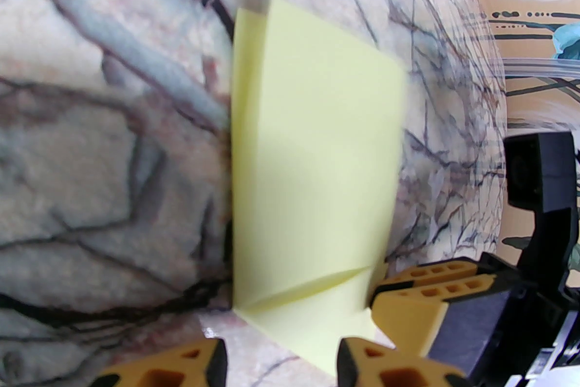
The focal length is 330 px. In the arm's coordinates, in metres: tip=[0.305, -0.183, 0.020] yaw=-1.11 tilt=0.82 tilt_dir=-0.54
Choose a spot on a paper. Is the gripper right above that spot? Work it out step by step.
Paper: at (311, 145)
Spot straight below the gripper: (237, 325)
Gap right in the image ≈ 0.030 m
Gap up in the image ≈ 0.060 m
Image right, in the arm's axes = (cos(yaw), sin(yaw)) = (cos(-1.11), sin(-1.11)) = (0.445, -0.896)
Image up, in the arm's axes = (-sin(yaw), cos(yaw)) = (0.896, 0.445)
Move = gap right × image right + gap up × image up = 0.030 × (0.445, -0.896) + 0.060 × (0.896, 0.445) = (0.067, 0.000) m
Goal = tip + move = (0.305, -0.183) + (0.067, 0.000) = (0.372, -0.183) m
Length of the move = √(0.067² + 0.000²) = 0.067 m
Lined up (within 0.02 m)? 0.067 ≥ 0.02, so no
